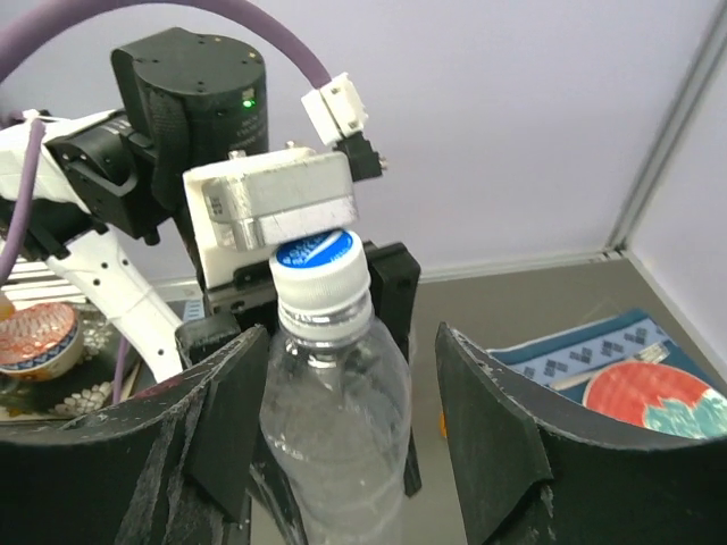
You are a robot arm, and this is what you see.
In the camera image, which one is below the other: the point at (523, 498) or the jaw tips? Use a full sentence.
The point at (523, 498) appears below the jaw tips in the camera image.
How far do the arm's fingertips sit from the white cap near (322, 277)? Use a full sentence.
Right now, the white cap near (322, 277) is 2.9 cm from the gripper tips.
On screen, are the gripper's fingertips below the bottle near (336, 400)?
No.
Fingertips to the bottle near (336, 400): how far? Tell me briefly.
Distance from the fingertips to the bottle near (336, 400): 2.5 cm.
